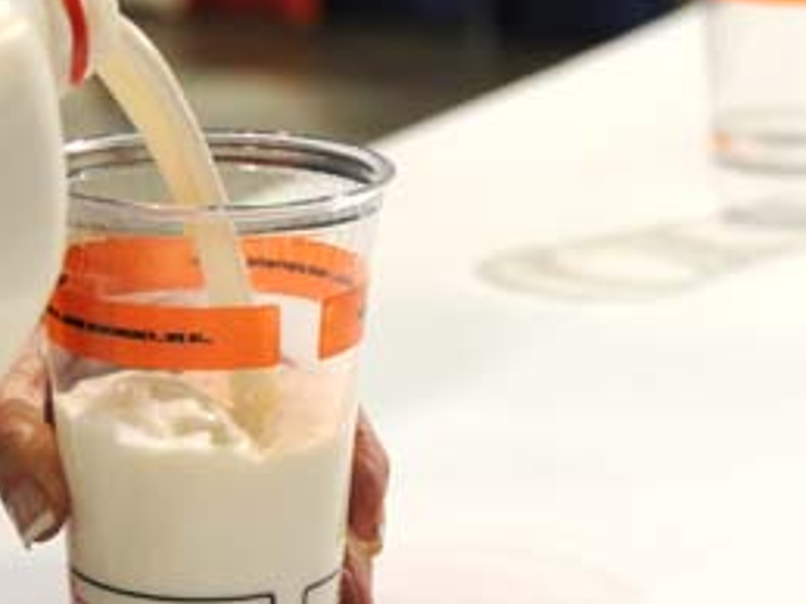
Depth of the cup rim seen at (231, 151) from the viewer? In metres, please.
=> 1.079 metres.
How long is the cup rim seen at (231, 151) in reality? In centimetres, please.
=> 9.1 centimetres.
